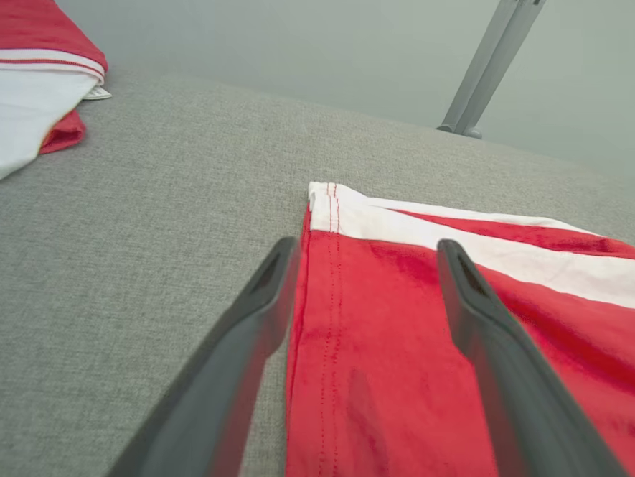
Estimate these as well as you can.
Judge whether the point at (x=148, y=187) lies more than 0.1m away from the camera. yes
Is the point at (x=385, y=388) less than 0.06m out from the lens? no
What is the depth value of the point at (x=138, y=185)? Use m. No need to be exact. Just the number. 0.22
